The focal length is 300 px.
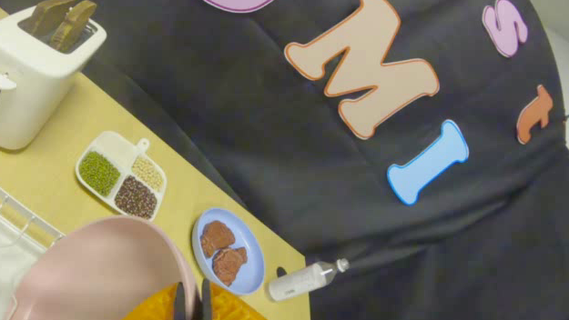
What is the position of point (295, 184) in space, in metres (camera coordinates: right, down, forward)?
(0.032, 0.075, 0.822)

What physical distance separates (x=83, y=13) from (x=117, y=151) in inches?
10.94

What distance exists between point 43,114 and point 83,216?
175 millimetres

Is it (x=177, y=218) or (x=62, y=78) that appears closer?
(x=62, y=78)

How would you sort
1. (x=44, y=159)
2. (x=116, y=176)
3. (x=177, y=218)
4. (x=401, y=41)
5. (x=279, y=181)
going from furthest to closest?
1. (x=279, y=181)
2. (x=401, y=41)
3. (x=177, y=218)
4. (x=116, y=176)
5. (x=44, y=159)

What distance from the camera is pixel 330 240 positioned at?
927 mm

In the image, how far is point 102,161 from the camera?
1.343 ft

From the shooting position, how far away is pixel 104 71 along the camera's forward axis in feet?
1.982

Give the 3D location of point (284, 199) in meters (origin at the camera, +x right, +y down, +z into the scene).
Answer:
(0.003, 0.127, 0.842)

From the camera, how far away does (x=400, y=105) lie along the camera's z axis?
2.417 ft

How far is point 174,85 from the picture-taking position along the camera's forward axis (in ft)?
2.157

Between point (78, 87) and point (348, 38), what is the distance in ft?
1.985

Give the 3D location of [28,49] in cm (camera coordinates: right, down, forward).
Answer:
(-26.3, -14.8, 21.4)

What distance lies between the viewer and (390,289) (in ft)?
3.199

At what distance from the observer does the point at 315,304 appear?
108.4 centimetres

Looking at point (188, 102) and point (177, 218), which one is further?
point (188, 102)

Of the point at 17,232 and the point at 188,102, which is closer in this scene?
the point at 17,232

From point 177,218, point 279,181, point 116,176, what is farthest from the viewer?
point 279,181

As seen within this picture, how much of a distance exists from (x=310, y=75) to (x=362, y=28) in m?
0.190

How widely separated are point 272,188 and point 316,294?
2.018 ft

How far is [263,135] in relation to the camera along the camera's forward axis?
74.6cm

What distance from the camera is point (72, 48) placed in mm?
300

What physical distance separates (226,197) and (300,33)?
1.526 feet
